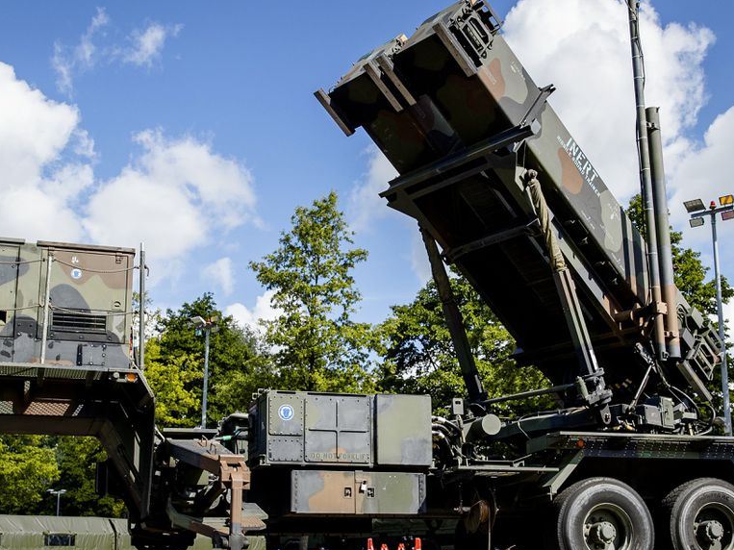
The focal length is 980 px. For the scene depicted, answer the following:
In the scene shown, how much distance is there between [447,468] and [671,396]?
10.0ft

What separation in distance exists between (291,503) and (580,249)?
14.3 ft

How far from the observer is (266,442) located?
32.1 ft

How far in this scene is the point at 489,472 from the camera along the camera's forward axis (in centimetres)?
1014

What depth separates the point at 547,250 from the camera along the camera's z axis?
34.5 ft

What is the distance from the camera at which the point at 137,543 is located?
12069 millimetres

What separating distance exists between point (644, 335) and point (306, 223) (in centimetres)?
1411

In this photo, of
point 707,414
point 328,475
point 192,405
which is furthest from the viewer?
point 192,405

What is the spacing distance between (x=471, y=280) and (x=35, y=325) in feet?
16.6

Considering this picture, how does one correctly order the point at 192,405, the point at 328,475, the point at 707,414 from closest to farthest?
the point at 328,475 < the point at 707,414 < the point at 192,405

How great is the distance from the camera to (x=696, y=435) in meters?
11.2

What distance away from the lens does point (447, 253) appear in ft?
37.9

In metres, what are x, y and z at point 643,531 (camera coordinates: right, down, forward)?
(2.94, 2.73, 10.29)

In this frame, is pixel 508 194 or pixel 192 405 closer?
pixel 508 194

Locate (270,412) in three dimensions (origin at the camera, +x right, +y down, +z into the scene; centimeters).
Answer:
(-98, 139, 988)

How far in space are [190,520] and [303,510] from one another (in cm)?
122

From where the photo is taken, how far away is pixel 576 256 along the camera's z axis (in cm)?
1111

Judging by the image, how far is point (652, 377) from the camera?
37.5ft

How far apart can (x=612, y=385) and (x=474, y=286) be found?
6.87ft

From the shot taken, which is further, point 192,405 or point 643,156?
point 192,405

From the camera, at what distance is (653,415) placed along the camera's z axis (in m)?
10.9

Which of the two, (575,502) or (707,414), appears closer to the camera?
(575,502)

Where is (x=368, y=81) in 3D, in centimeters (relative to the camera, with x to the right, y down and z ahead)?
(2, -197, 1002)
